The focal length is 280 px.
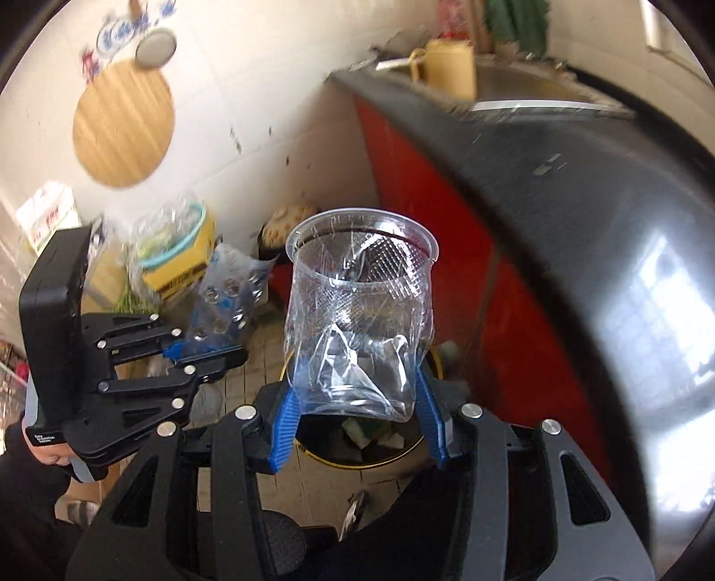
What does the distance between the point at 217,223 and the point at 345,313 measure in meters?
1.07

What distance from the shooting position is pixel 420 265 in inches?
4.58

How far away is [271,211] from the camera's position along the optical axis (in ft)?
3.31

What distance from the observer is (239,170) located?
2.744 ft

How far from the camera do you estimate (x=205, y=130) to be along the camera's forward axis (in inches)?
26.88

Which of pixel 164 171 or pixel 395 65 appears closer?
pixel 395 65

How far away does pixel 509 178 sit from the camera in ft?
0.51

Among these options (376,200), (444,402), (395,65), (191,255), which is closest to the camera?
(444,402)

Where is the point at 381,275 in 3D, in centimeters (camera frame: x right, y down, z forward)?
(0.9, -0.7, 11.5)

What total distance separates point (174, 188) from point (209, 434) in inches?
41.92

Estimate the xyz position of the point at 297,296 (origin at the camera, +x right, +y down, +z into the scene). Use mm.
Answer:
(-26, 1, 111)

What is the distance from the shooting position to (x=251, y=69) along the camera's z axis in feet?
1.88

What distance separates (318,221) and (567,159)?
0.21 meters

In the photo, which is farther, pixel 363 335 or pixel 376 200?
pixel 376 200

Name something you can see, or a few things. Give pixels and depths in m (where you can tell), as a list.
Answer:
- dark counter (581,201): 0.130 m
- blister pack (227,299)
- yellow mug (449,67): 0.389 m
- bin (410,444)
- crumpled clear plastic cup (357,322)

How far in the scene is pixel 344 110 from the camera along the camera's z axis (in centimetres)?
75.8

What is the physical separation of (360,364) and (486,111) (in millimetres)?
283

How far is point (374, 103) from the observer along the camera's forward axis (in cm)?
32.4
